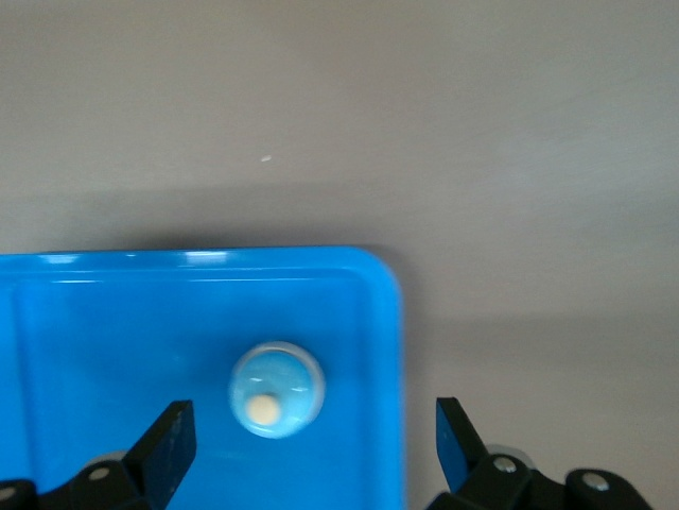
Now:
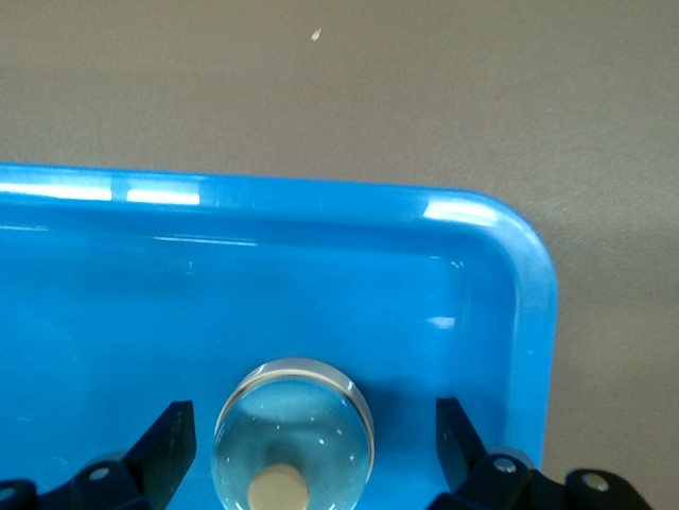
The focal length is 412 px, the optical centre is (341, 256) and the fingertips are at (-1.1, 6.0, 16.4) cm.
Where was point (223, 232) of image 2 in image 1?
[223, 275]
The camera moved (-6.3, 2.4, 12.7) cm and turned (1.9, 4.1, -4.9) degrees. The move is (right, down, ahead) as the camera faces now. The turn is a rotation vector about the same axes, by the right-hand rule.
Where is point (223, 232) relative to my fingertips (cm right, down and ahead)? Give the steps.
In image 1: (223, 275)
Lens distortion: small
With the camera's turn undone = (223, 275) rotated by (-1.9, -4.1, 4.9) degrees = (188, 278)
Shift in y = 278 - 232 = 46 px
Pixels from centre = 278 - 256 = 22 px
Depth = (focal length * move down - pixels from centre * move ahead) / shift = (412 * 2.4 - 22 * 12.7) / 46 = (988.8 - 279.4) / 46 = 709.4 / 46 = 15.4 cm
Right of the camera = (x - centre x) * depth / focal length = (223 - 341) * 15.4 / 412 = -4.4 cm
Down from the camera = (y - centre y) * depth / focal length = (232 - 256) * 15.4 / 412 = -0.9 cm
From the fingertips = (right, down, depth) - fingertips = (-4.4, -0.9, 15.4) - (-1.1, 6.0, 16.4) = (-3.3, -6.9, -1.0) cm
Between the fingers? no
